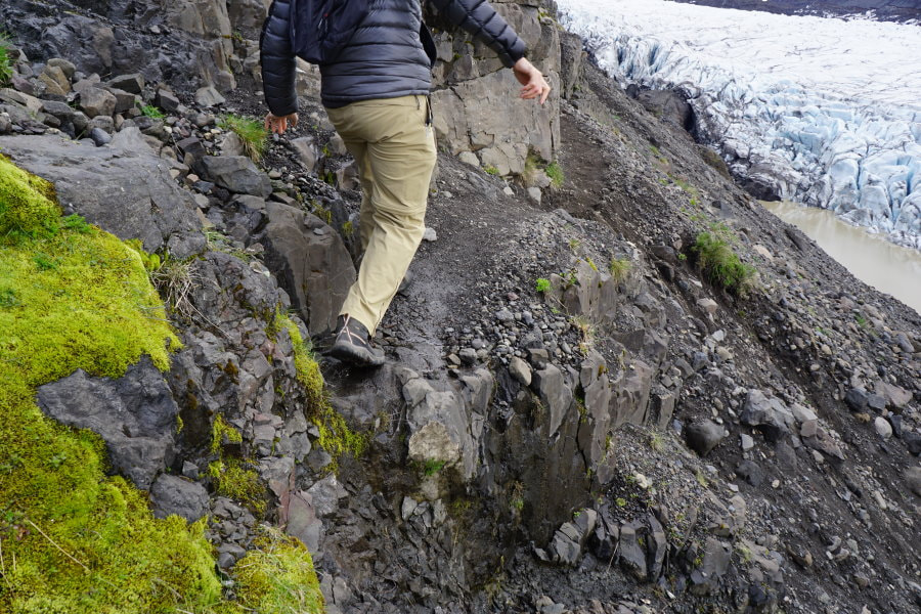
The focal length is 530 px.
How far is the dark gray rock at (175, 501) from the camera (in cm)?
194.9
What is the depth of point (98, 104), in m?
3.93
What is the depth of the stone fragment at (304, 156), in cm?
527.7
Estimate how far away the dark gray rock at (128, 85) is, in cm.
459.0
